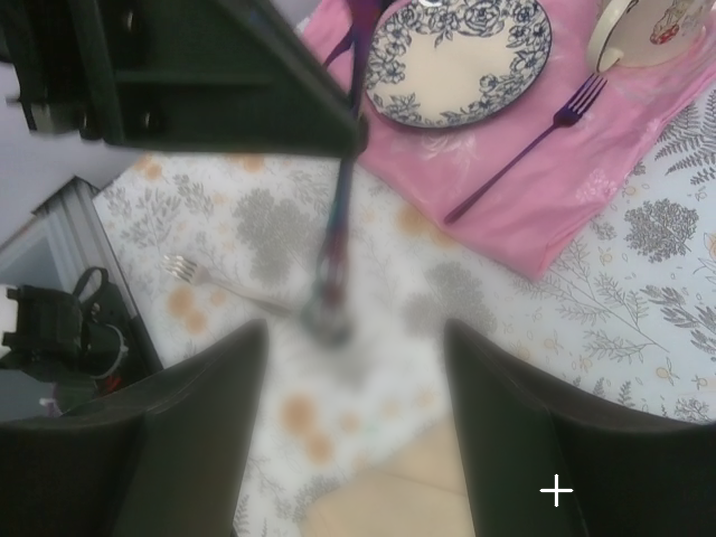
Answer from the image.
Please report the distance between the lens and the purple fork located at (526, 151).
Around 45.7 centimeters.
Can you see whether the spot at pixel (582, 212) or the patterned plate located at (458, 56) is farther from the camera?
The patterned plate located at (458, 56), it's more distant.
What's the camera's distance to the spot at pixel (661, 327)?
The spot at pixel (661, 327) sits about 36.9 centimeters away.
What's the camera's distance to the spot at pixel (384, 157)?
I'd say 50.3 centimeters.
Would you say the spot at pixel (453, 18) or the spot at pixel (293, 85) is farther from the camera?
That would be the spot at pixel (453, 18).
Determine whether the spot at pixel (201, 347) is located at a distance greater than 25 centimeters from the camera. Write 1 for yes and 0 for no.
1
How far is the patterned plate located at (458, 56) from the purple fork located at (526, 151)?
Approximately 15.6 centimeters.
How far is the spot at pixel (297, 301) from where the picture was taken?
Looks like 49.0 centimeters.
